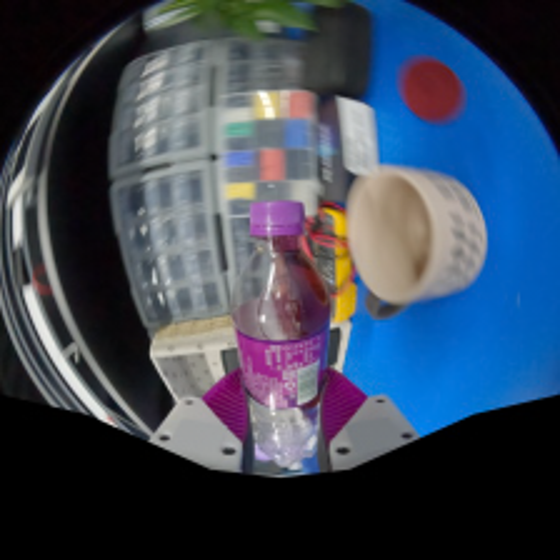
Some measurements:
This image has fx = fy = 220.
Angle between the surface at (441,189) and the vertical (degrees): 4°
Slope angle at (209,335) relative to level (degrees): 90°
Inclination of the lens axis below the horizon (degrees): 13°
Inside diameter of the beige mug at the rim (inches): 3.4 in
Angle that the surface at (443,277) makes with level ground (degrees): 84°
